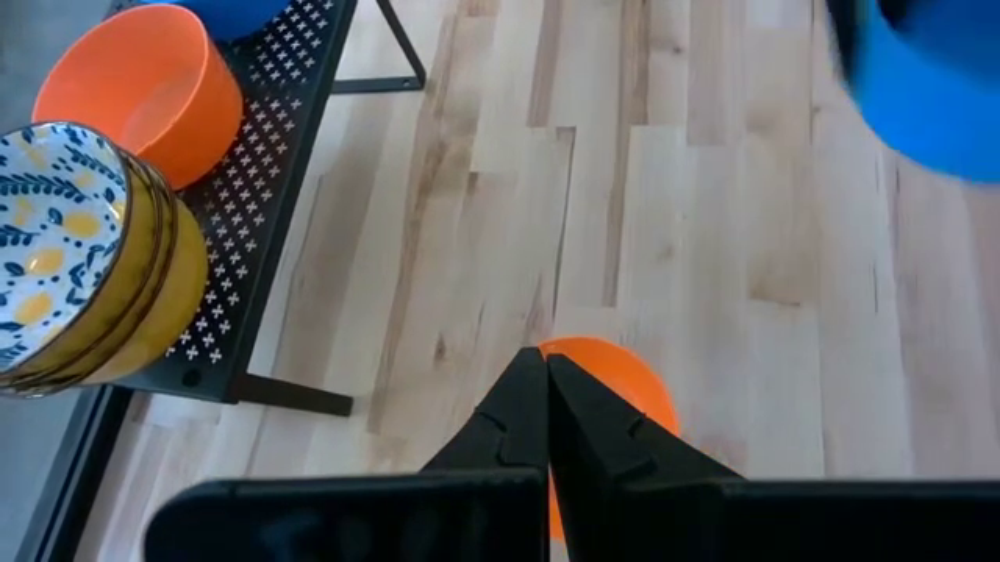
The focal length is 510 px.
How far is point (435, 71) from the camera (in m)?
0.47
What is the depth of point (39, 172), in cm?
24.0
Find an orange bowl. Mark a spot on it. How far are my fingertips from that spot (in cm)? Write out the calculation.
Where the fingertips would meet: at (551, 374), depth ≈ 11.0 cm
Orange bowl: at (141, 83), depth ≈ 33.1 cm
Forward = object depth − fingertip depth = 33.1 − 11.0 = 22.1 cm
Right of the fingertips ≈ -25.0 cm
Down from the fingertips ≈ -15.3 cm
Total distance = √(forward² + right² + down²) = √(22.1² + (-25.0)² + (-15.3)²) = 36.7 cm
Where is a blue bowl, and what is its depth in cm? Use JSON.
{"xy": [227, 22], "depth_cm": 32.4}
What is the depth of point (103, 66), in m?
0.32
